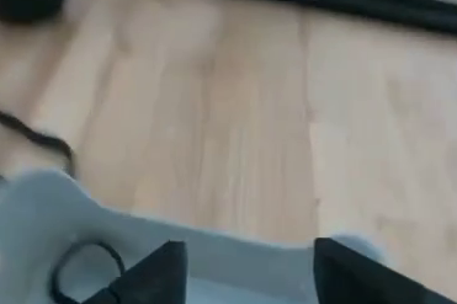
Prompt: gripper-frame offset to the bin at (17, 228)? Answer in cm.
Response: Left by 10.6 cm, down by 3.3 cm and forward by 8.1 cm.

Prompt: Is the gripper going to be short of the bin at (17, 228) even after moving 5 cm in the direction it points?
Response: Yes.

